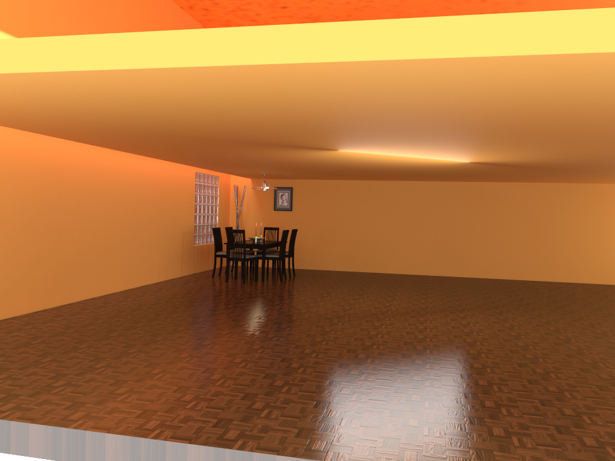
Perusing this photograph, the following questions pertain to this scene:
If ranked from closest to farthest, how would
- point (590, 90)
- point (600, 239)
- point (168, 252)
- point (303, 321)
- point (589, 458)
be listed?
point (589, 458) → point (590, 90) → point (303, 321) → point (168, 252) → point (600, 239)

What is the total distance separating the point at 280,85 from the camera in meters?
2.79

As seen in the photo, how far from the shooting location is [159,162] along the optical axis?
801 centimetres

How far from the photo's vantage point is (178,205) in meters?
8.67

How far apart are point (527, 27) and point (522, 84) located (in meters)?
0.51

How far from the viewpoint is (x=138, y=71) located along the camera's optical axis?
260cm

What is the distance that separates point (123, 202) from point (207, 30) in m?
5.06

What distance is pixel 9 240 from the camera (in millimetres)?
5188

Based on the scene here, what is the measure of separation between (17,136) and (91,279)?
6.37ft

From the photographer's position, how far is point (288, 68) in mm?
2473

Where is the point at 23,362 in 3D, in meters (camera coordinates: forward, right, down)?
(3.76, -1.93, 0.90)

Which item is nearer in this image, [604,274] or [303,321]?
[303,321]

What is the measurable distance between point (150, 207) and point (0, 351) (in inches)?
156

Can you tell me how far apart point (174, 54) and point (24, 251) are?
3.76m

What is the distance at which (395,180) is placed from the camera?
10.0 m

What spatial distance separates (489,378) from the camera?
3705mm

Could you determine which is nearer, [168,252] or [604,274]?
[168,252]

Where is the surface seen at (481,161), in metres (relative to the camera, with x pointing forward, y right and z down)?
(6.24, 1.97, -0.78)

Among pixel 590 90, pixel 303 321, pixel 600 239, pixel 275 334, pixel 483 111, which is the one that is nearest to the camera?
pixel 590 90

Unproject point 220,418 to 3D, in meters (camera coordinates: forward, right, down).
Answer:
(2.85, -0.45, 0.97)

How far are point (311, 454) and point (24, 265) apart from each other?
13.5 ft

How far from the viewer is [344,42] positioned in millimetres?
2329
